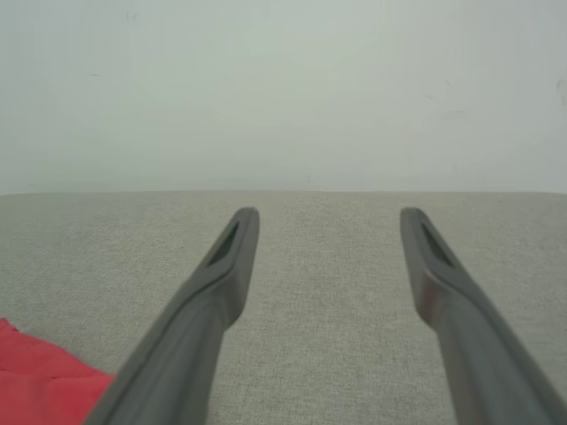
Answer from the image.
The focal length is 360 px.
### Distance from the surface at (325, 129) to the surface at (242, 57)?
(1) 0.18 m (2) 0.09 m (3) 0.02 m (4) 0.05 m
1

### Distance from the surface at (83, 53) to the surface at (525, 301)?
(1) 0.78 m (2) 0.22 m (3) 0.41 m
1

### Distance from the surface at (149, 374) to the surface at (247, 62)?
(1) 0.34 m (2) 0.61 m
2

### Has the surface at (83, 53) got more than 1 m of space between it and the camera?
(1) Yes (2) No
2

